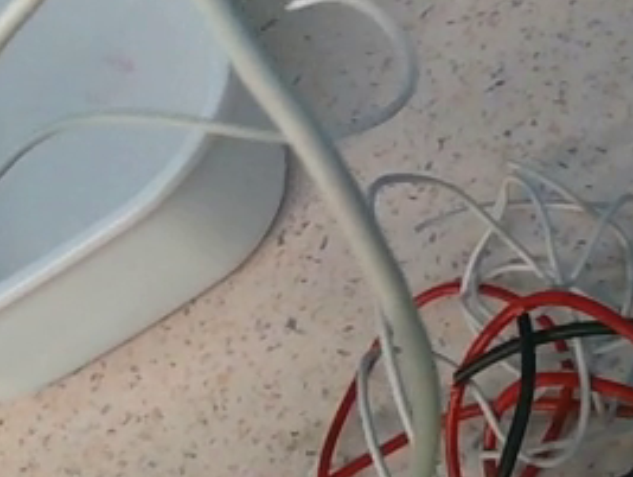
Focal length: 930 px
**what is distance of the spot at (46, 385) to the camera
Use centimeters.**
Depth: 31.0 cm.

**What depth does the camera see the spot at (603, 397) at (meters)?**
Looks like 0.230 m.

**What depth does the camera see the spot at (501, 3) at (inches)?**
I'd say 12.3 in.

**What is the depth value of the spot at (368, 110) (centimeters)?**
Looks like 31.6 cm.

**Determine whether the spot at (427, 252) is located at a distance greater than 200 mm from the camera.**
Yes

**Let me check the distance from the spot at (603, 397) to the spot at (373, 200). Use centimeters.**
Roughly 10.0 cm.

